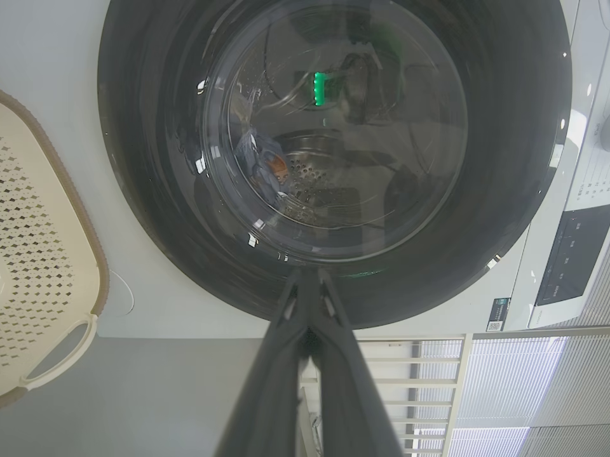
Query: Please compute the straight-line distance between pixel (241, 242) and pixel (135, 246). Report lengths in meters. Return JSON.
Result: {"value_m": 0.16}
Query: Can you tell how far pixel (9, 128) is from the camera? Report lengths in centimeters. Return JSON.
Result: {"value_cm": 35}
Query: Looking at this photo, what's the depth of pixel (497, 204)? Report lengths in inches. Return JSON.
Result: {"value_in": 13}
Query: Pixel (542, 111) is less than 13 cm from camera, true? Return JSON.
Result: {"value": false}
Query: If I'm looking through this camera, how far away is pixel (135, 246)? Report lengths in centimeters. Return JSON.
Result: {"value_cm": 45}
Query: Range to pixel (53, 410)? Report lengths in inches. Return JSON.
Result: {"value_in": 19}
